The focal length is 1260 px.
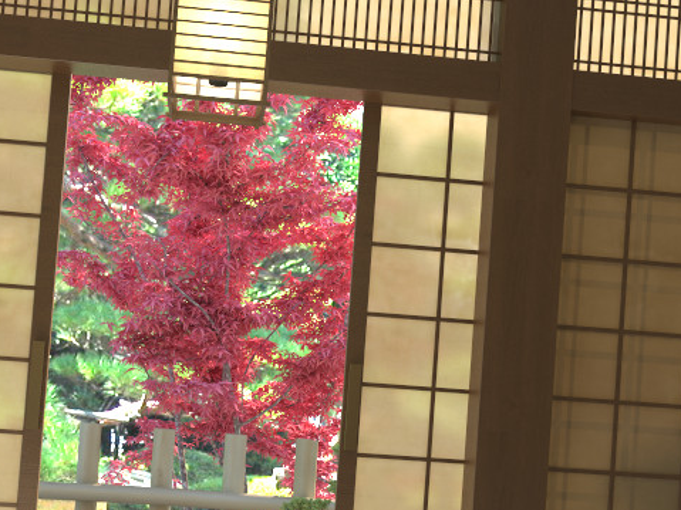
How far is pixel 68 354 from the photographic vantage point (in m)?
10.3

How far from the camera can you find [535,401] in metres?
4.29

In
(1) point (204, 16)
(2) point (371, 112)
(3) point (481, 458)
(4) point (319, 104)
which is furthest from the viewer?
(4) point (319, 104)

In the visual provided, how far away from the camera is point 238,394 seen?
28.0 feet

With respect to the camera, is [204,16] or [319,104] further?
[319,104]

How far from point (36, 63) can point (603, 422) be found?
7.58ft

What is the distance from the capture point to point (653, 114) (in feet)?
14.6

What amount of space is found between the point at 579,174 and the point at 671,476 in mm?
1115

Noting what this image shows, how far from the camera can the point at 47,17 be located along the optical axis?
4343mm

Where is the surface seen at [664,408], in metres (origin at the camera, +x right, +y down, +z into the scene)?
(1.14, 0.54, 4.43)

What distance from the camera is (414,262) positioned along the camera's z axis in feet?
14.8

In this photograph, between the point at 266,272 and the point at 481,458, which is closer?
the point at 481,458

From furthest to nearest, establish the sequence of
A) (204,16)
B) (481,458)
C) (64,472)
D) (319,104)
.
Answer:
(64,472)
(319,104)
(481,458)
(204,16)

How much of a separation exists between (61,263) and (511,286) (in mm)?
4463

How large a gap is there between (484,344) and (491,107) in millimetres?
841

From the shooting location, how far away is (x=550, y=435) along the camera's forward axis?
438 centimetres

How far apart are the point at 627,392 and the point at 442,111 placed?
1.20m

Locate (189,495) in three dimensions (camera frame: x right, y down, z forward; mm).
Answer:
(-816, 1301, 6754)

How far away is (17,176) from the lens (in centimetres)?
439

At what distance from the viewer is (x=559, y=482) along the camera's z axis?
14.3 feet

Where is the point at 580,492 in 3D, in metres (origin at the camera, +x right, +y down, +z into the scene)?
(0.84, 0.83, 4.37)

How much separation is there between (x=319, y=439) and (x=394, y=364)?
3.66 m

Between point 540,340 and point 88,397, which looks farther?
point 88,397
